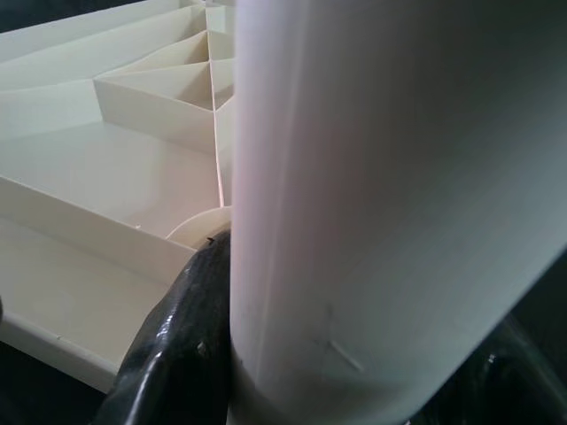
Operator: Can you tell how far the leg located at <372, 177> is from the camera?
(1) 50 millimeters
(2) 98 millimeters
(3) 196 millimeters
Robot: (1) 50 millimeters
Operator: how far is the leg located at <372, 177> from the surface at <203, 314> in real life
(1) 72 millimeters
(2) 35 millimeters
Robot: (2) 35 millimeters
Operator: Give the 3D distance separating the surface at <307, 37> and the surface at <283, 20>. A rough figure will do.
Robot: 4 millimeters
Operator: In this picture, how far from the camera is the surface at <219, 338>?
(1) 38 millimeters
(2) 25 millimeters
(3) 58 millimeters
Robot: (3) 58 millimeters
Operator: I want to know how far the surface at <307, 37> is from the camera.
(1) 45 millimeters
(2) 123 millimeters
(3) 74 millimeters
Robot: (1) 45 millimeters
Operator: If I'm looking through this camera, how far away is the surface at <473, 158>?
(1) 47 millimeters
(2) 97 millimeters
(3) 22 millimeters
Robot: (1) 47 millimeters
